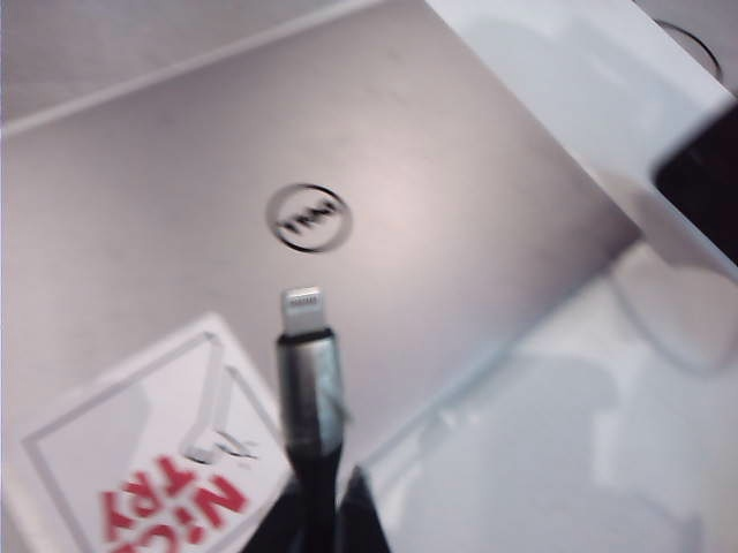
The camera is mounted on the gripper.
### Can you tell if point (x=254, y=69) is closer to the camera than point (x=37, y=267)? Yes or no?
No

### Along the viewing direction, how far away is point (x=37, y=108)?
Around 104.5 centimetres

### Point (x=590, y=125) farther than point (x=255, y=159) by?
Around 9.1 centimetres

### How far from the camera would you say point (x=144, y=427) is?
Around 21.1 centimetres

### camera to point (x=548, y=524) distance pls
Around 24.6 centimetres

